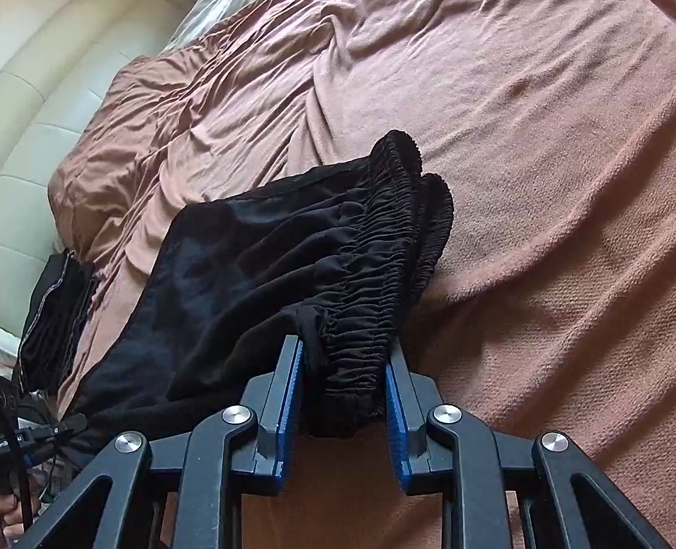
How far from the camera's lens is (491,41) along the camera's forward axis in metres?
0.261

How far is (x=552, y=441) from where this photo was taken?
6.7 centimetres

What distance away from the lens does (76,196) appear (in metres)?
0.651

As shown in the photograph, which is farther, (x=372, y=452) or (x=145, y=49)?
(x=145, y=49)

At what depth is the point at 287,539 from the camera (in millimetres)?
199

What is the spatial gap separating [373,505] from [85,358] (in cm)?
59.2

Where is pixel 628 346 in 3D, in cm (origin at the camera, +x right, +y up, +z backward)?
(14.2, -3.8, -13.5)

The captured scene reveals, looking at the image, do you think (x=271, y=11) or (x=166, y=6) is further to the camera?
(x=166, y=6)

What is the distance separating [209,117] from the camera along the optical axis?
1.883 ft

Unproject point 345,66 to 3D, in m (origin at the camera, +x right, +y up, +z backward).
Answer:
(0.009, 0.242, -0.379)

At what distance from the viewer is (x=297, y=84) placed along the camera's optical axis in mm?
425

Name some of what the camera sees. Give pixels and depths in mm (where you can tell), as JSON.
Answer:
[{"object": "layered hems", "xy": [56, 316], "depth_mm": 601}, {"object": "brown blanket", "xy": [580, 152], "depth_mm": 184}, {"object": "cream padded headboard", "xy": [21, 140]}, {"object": "pants", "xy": [286, 269]}]

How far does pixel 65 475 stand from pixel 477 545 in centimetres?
31.2

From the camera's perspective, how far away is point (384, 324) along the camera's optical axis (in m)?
0.121

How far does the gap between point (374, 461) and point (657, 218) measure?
0.211m

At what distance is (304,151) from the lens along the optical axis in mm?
349

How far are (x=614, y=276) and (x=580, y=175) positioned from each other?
0.221ft

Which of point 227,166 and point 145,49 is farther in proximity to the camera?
point 145,49
